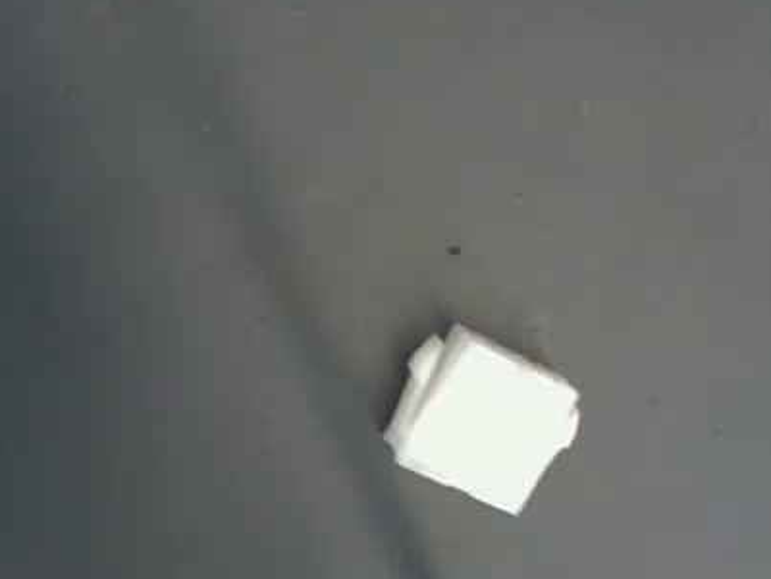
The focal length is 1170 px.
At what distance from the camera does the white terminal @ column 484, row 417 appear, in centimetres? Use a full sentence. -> From the viewpoint of this photo, the white terminal @ column 484, row 417 is 19.4 cm away.
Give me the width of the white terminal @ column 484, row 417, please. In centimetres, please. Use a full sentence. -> From the image, the width of the white terminal @ column 484, row 417 is estimated at 2.9 cm.
